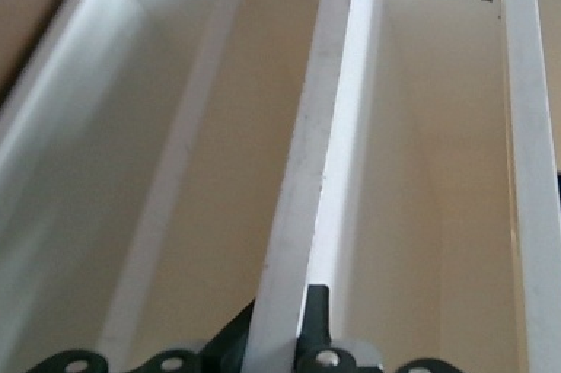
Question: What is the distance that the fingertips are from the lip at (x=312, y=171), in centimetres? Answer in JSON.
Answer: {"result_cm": 4.4}

